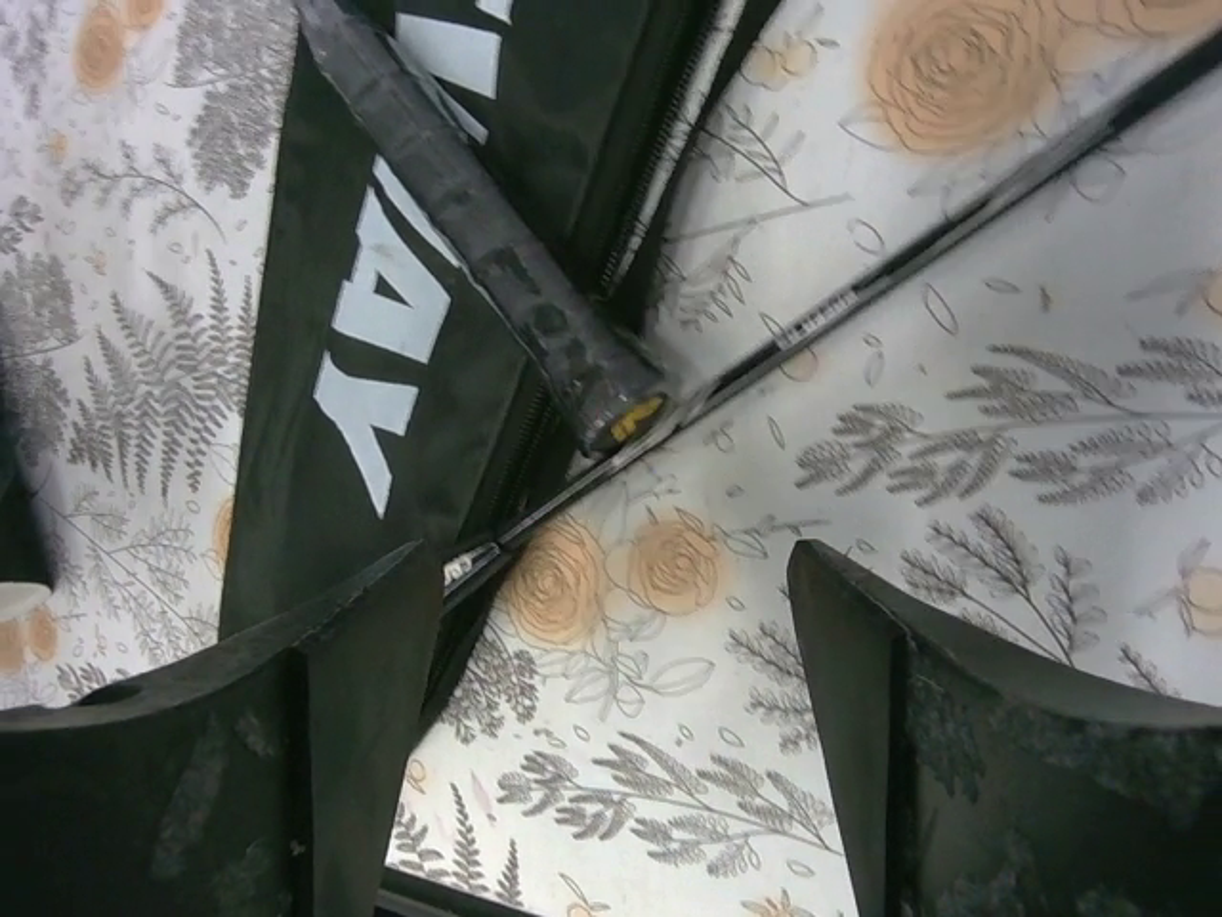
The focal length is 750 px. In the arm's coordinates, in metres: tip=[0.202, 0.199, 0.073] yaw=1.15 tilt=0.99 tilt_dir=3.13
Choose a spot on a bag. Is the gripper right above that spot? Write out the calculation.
Bag: pixel (401, 419)
Going straight down, the gripper lands at: (726, 539)
Offset right in the picture: about -0.108 m
Offset up in the picture: about 0.035 m
Picture right, in the arm's axes = (cos(yaw), sin(yaw)) = (cos(1.15), sin(1.15)) = (0.408, 0.913)
Picture up, in the arm's axes = (-sin(yaw), cos(yaw)) = (-0.913, 0.408)
Move = offset right * picture right + offset up * picture up = -0.108 * (0.408, 0.913) + 0.035 * (-0.913, 0.408) = (-0.076, -0.084) m
Goal = tip + move = (0.202, 0.199) + (-0.076, -0.084) = (0.126, 0.115) m
Distance to move = sqrt((-0.076)^2 + (-0.084)^2) = 0.113 m
Lined up (within 0.02 m)? 0.113 >= 0.02, so no
